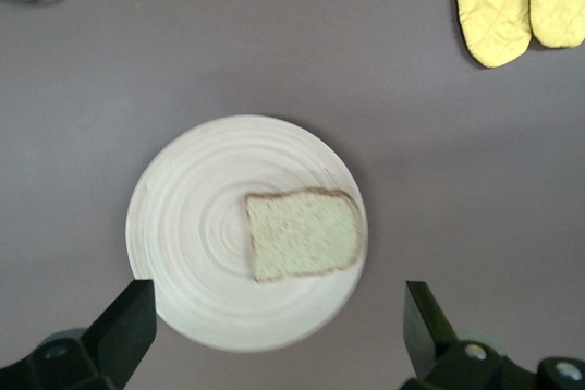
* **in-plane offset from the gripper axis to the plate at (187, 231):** left by 0.15 m, then down by 0.08 m
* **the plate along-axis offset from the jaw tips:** 0.38 m
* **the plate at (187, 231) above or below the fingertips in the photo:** above
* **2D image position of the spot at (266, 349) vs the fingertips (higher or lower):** lower
